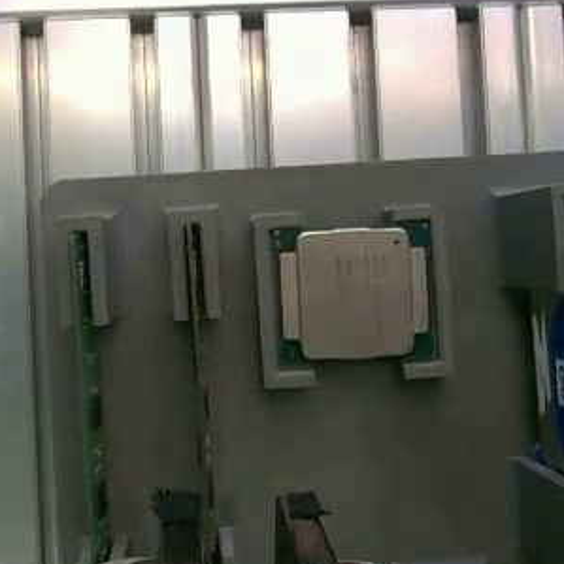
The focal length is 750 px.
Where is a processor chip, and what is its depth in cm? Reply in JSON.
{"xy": [351, 272], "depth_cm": 24.7}
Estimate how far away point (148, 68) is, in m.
0.275
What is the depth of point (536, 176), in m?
0.266
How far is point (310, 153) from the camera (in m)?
0.268
